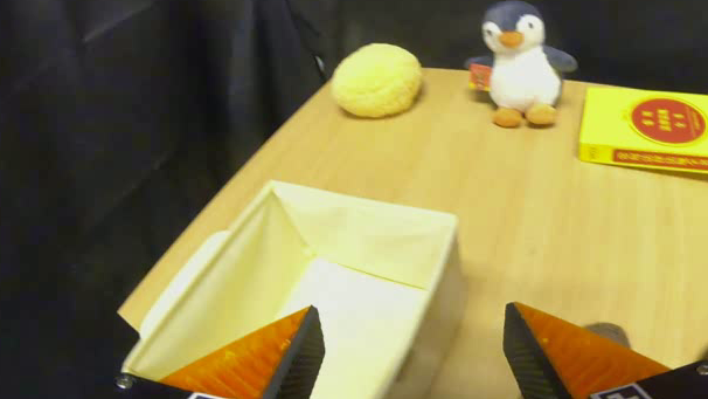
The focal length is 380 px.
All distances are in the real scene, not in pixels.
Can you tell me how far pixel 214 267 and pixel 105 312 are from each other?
748 mm

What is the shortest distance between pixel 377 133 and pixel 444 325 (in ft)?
1.421

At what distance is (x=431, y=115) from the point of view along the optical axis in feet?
2.136

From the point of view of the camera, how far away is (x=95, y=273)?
766 mm

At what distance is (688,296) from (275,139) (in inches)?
28.47

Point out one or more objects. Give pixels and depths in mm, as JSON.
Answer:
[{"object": "cream fabric storage box", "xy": [394, 235], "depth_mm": 324}, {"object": "wooden table", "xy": [651, 247], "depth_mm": 353}, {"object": "penguin plush", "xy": [520, 66], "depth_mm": 533}, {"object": "yellow book", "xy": [663, 130], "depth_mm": 409}, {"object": "yellow fluffy ball", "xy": [376, 80], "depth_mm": 618}]

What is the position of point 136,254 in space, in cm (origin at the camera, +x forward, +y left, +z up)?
(86.5, 56.1, -17.5)

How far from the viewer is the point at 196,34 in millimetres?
869

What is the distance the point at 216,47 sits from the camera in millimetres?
943

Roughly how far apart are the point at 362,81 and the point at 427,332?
0.498m

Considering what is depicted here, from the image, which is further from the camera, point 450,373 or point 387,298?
point 387,298

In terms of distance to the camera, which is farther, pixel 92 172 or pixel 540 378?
pixel 92 172

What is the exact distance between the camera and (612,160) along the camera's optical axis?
1.469 ft

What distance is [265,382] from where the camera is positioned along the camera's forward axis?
3.92 inches

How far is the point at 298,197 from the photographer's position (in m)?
0.352

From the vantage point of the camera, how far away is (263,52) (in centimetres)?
102.3

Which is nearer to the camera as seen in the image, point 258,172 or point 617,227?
point 617,227

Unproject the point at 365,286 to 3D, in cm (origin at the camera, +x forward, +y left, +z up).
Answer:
(41.7, -1.0, -11.0)
